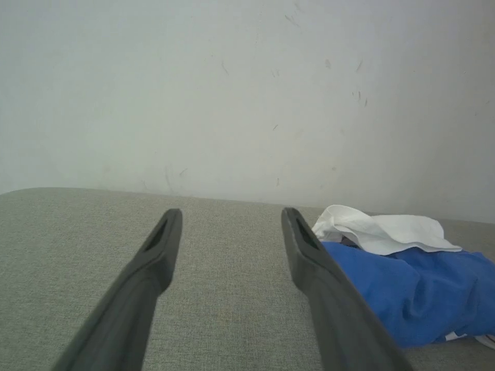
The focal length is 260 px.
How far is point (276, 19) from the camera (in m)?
0.459
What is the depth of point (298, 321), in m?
0.237
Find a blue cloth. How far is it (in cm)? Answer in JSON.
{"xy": [433, 292], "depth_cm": 19.9}
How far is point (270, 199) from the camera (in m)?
0.615
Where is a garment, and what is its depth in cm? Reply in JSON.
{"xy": [385, 235], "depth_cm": 23.6}
